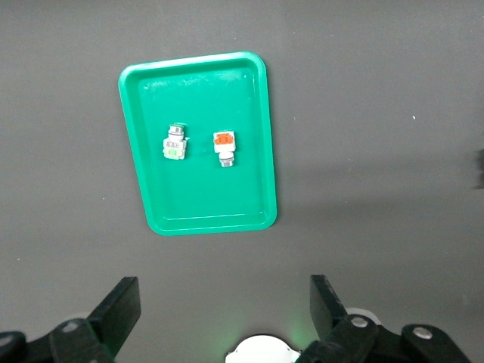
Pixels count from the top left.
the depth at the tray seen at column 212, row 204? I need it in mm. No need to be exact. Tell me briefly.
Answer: The tray seen at column 212, row 204 sits about 608 millimetres away.
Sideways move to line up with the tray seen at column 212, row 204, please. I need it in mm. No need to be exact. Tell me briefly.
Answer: Close to 57 millimetres to the left.
